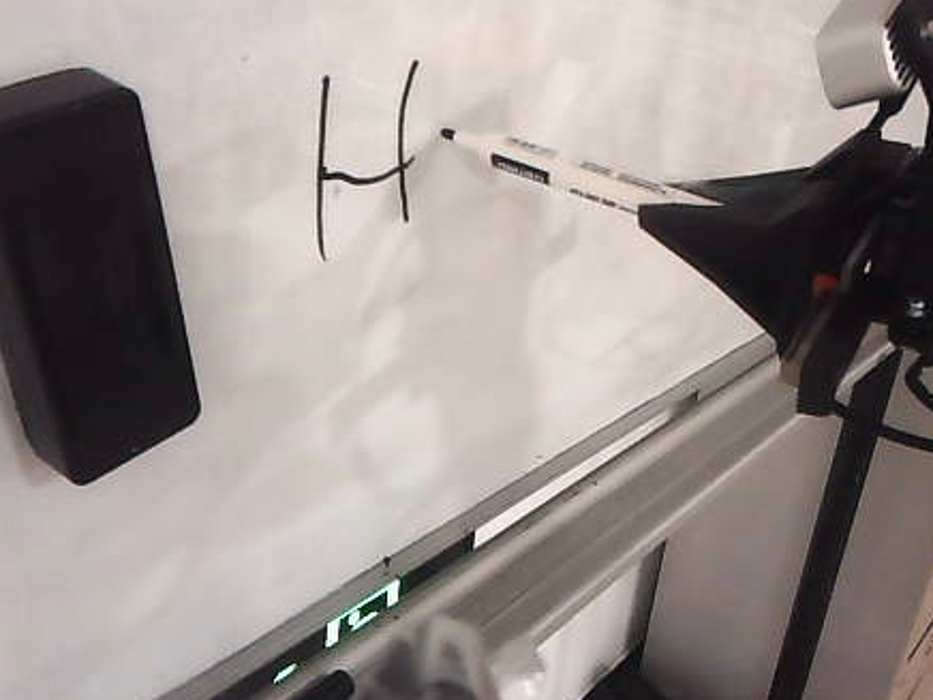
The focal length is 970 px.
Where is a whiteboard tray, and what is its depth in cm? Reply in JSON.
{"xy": [625, 506], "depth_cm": 65.9}
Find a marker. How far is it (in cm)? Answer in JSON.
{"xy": [548, 163], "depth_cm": 40.9}
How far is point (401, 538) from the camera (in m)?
0.528
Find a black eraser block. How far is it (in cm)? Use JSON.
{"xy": [65, 270], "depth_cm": 28.2}
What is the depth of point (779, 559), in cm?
144.2
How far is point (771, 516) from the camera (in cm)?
143.2
